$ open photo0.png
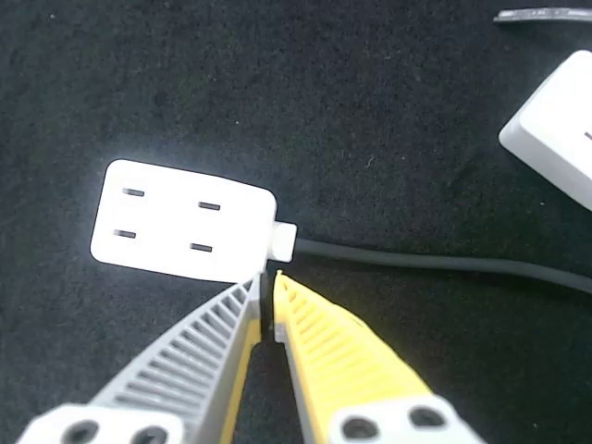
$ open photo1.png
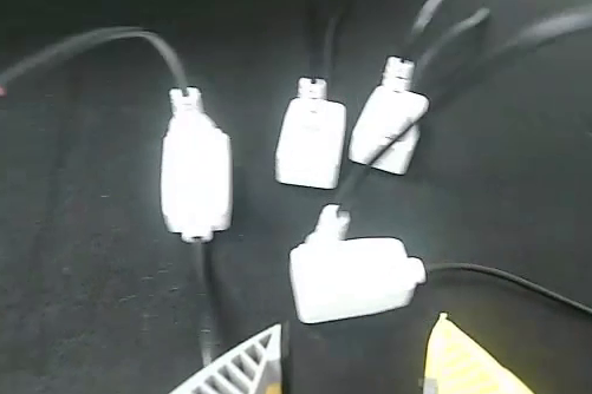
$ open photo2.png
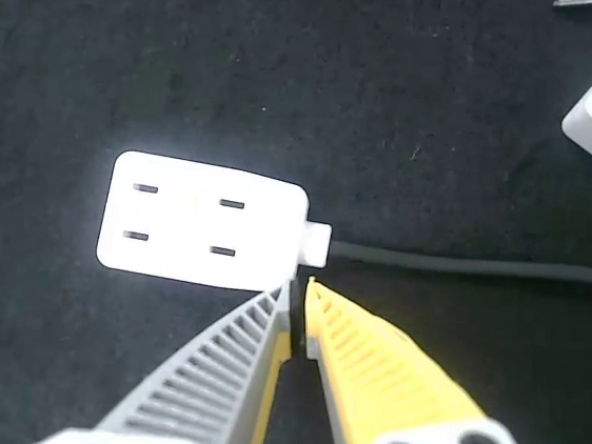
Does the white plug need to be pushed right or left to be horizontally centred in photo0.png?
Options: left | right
right
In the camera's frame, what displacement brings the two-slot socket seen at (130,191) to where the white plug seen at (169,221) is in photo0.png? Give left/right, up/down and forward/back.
Right: 1.2 cm, down: 0.9 cm and back: 0.1 cm.
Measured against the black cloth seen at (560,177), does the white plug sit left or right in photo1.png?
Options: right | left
left
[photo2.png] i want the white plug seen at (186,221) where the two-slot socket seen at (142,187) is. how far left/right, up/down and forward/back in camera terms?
Left: 1.2 cm, up: 0.9 cm and forward: 0.1 cm.
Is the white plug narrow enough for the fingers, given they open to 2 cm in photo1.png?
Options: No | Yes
No
